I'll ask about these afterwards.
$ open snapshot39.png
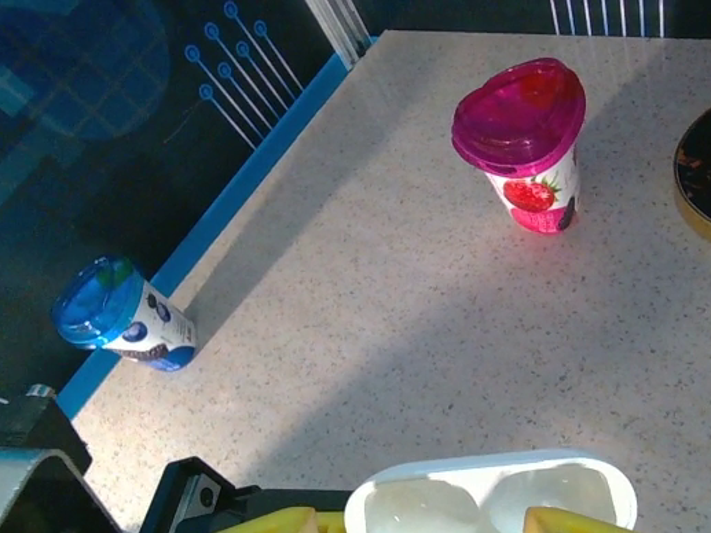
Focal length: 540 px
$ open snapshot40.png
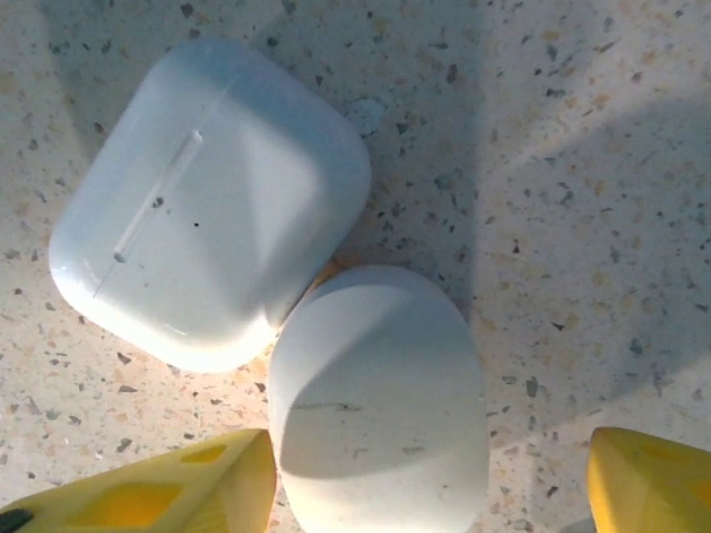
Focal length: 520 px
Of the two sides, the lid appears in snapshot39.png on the right.
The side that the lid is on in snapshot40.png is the left.
